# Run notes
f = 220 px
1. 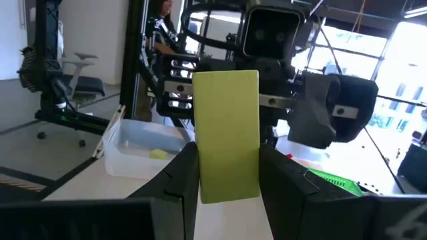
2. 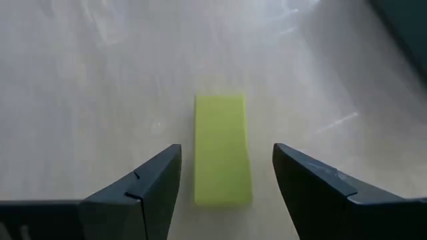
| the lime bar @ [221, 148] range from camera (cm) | 12 |
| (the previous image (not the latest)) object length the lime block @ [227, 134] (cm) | 6 |
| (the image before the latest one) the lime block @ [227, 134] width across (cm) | 3 |
